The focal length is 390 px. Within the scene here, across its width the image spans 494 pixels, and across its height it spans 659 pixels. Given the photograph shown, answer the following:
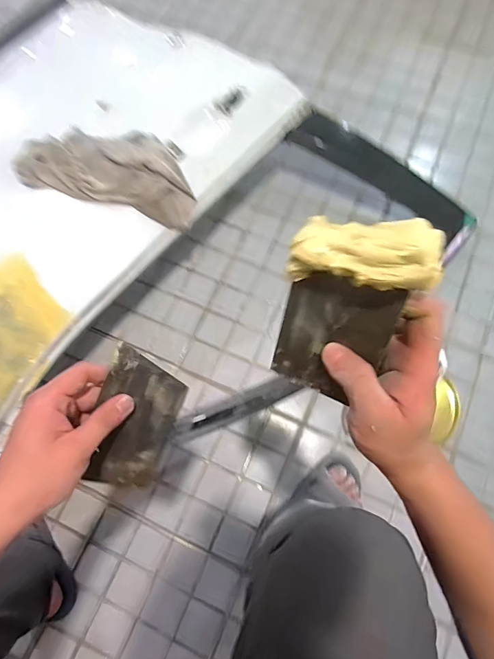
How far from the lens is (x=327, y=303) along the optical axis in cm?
27.0

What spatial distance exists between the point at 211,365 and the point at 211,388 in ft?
0.212

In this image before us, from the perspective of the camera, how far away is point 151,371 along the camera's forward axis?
0.353 meters

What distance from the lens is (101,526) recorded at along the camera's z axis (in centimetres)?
81.0

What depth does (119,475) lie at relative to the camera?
36.9 cm

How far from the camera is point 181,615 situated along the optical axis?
0.757 m

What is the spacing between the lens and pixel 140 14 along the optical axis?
137.0cm

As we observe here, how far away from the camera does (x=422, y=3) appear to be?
1.355 meters

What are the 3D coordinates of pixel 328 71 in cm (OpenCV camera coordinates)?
(25.5, -80.4, 123.6)

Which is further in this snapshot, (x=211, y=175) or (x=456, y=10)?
(x=456, y=10)

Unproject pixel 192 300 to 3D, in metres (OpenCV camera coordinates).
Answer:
(-0.136, -0.072, 0.981)

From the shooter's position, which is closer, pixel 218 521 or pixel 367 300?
pixel 367 300

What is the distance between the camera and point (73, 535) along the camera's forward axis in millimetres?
806

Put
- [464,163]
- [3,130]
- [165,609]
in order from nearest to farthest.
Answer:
1. [165,609]
2. [464,163]
3. [3,130]

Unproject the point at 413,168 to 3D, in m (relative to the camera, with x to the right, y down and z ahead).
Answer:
(0.468, -0.452, 1.110)

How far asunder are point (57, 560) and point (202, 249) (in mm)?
734

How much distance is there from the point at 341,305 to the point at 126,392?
20.4 centimetres

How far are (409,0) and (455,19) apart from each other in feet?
0.559

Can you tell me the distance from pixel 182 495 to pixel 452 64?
147.6cm

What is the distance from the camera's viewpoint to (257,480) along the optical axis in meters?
0.834

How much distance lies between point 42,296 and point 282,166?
72.2 centimetres

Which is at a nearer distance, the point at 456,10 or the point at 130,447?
the point at 130,447

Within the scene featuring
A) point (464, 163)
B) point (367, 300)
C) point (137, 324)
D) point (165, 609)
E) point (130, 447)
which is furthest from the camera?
point (464, 163)
